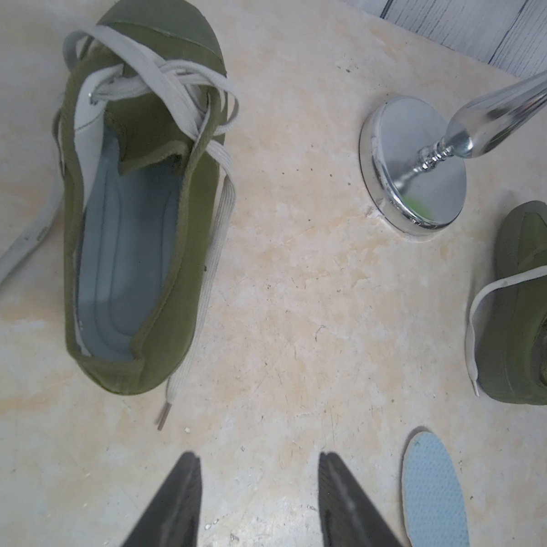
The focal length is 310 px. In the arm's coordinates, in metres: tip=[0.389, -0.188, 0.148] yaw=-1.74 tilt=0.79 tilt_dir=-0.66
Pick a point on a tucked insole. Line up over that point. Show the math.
Tucked insole: pixel (129, 219)
Where the gripper would land: (168, 402)
Gap right in the image: about -0.035 m
Gap up in the image: about 0.106 m
Image right, in the arm's axes = (cos(yaw), sin(yaw)) = (cos(-1.74), sin(-1.74)) = (-0.168, -0.986)
Image up, in the arm's axes = (-sin(yaw), cos(yaw)) = (0.986, -0.168)
Move = gap right * image right + gap up * image up = -0.035 * (-0.168, -0.986) + 0.106 * (0.986, -0.168) = (0.110, 0.017) m
Target = tip + move = (0.389, -0.188) + (0.110, 0.017) = (0.499, -0.171) m
Length of the move = sqrt(0.110^2 + 0.017^2) = 0.111 m
Lined up already (within 0.02 m)? 0.111 >= 0.02, so no
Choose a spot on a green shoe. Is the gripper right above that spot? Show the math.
Green shoe: pixel (515, 356)
Where the gripper would land: (168, 402)
Gap right in the image: about 0.333 m
Gap up in the image: about 0.027 m
Image right, in the arm's axes = (cos(yaw), sin(yaw)) = (cos(-1.74), sin(-1.74)) = (-0.168, -0.986)
Image up, in the arm's axes = (-sin(yaw), cos(yaw)) = (0.986, -0.168)
Move = gap right * image right + gap up * image up = 0.333 * (-0.168, -0.986) + 0.027 * (0.986, -0.168) = (-0.029, -0.333) m
Target = tip + move = (0.389, -0.188) + (-0.029, -0.333) = (0.360, -0.521) m
Length of the move = sqrt((-0.029)^2 + (-0.333)^2) = 0.334 m
Lined up (within 0.02 m)? 0.334 >= 0.02, so no
